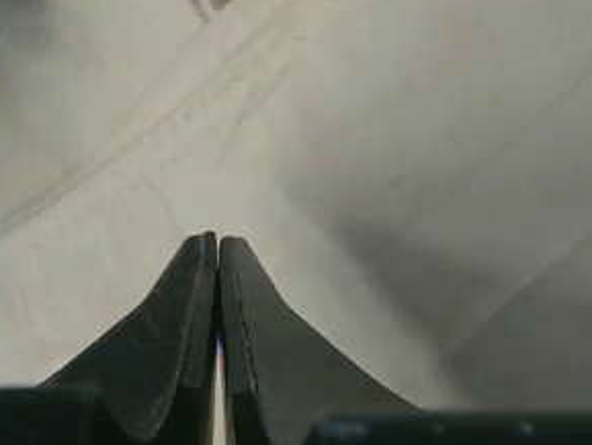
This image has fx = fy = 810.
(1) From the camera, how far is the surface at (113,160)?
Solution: Looks like 9.5 in.
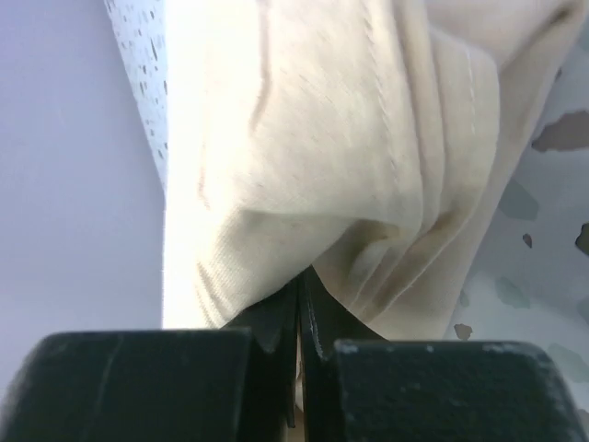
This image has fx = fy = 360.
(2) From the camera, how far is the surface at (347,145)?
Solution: Looks like 3.6 in.
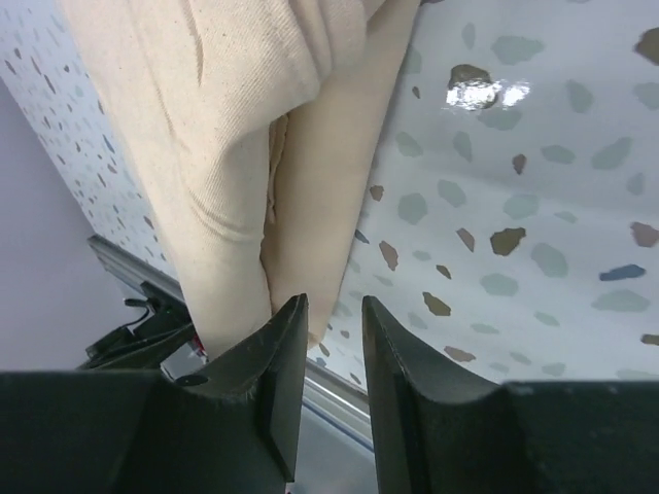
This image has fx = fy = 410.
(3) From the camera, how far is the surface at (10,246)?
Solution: Looks like 25.7 in.
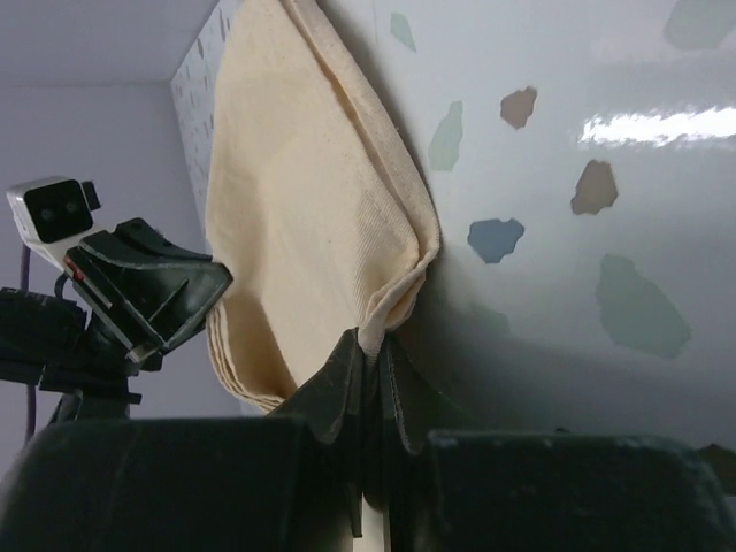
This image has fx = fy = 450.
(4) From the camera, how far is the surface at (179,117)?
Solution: Looks like 23.6 in.
